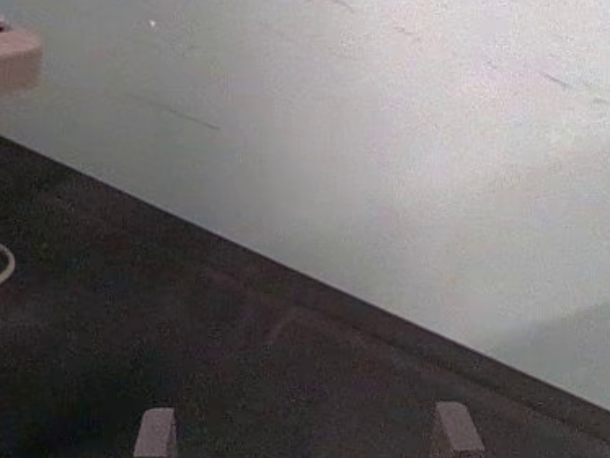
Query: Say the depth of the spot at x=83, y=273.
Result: 36.0 cm
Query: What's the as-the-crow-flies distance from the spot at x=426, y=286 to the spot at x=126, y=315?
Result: 47.2 cm
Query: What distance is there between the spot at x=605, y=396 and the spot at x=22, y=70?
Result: 75.6 cm
